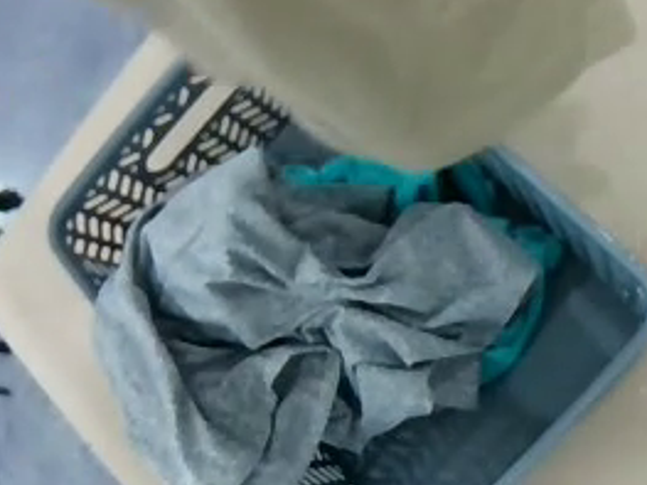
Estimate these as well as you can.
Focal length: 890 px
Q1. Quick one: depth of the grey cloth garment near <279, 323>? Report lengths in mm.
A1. 453 mm.

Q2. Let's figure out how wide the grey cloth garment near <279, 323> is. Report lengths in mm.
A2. 215 mm.

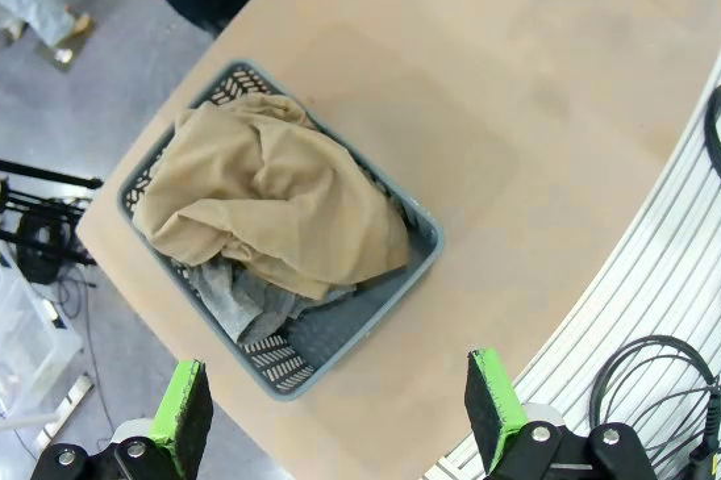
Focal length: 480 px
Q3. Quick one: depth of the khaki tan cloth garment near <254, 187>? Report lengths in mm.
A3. 441 mm.

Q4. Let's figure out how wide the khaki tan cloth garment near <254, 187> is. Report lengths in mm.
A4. 237 mm.

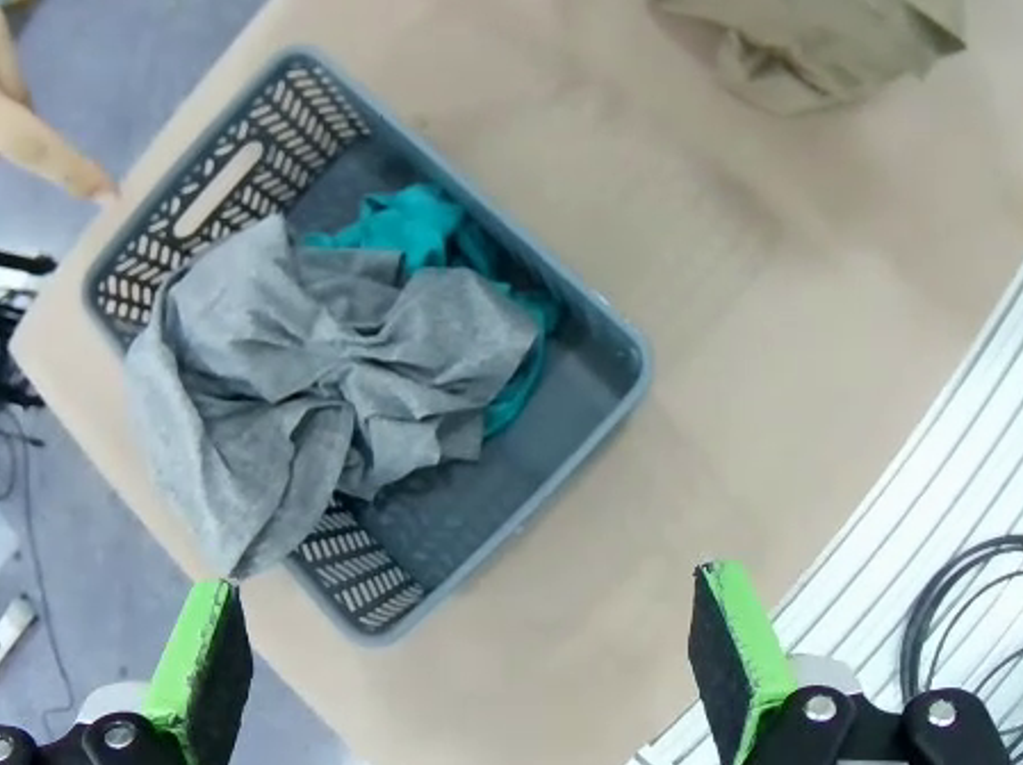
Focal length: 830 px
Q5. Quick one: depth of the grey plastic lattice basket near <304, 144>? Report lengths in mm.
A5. 569 mm.

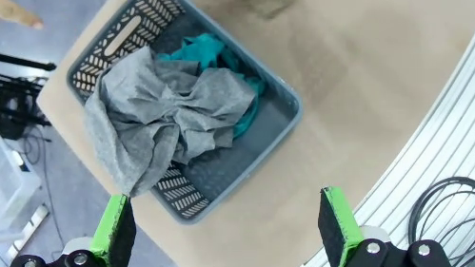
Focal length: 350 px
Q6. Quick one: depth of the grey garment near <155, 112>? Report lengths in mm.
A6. 453 mm.

